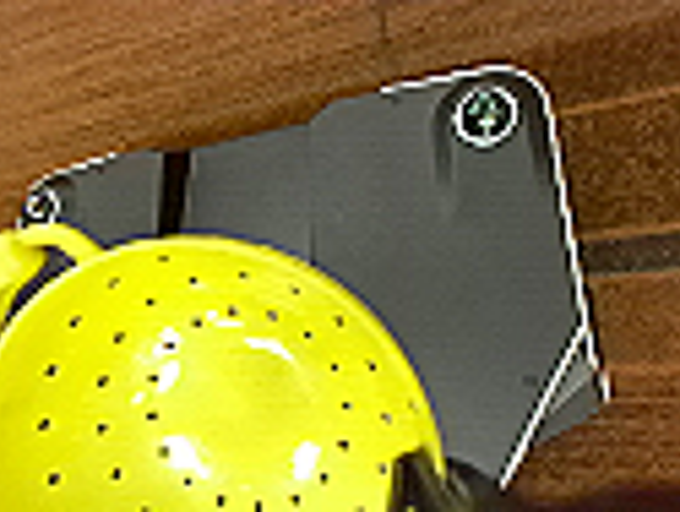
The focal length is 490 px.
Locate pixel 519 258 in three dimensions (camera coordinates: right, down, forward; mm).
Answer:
(152, 2, 413)

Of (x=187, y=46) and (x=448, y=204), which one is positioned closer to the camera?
(x=448, y=204)

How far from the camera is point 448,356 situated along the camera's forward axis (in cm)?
41.0

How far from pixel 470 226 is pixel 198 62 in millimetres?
592

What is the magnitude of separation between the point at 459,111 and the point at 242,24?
0.483 metres

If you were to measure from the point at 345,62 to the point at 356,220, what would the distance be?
0.302 meters

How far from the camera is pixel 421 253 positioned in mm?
441

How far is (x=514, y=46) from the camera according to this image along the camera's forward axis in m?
0.506

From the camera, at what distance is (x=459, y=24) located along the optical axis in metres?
0.549

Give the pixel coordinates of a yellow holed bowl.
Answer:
[198, 384]

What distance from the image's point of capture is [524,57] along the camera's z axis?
0.500 m

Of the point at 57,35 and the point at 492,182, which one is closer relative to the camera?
the point at 492,182

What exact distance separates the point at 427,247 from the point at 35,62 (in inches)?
35.47

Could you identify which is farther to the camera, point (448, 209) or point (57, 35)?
point (57, 35)

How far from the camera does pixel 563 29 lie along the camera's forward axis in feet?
1.655

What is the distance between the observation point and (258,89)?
0.736 metres

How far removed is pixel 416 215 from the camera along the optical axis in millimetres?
451

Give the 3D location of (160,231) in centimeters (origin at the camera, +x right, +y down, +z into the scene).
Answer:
(-21.4, -2.9, 59.3)
